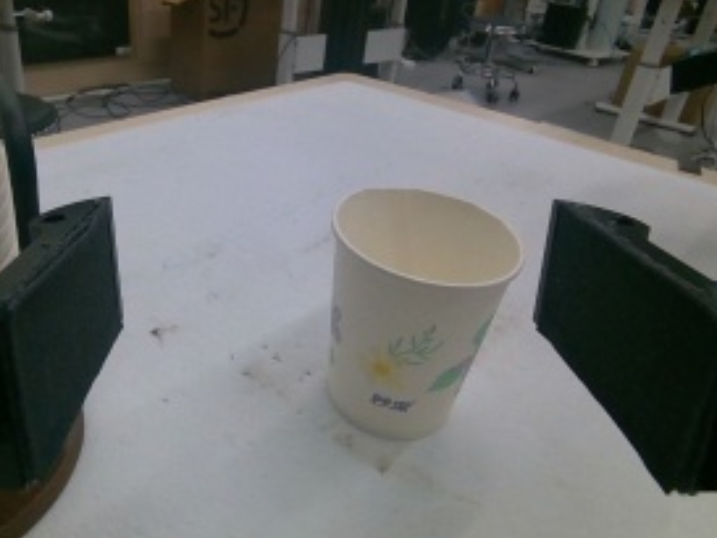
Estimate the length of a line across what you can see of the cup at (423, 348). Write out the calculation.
Actual size ≈ 9.8 cm
Opposite edges: (420, 438), (429, 194)
Size in pixels = √((429 − 420)² + (438 − 194)²) = 244 px
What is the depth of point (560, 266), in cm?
9.9
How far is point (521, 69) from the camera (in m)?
3.96
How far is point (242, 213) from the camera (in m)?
0.38
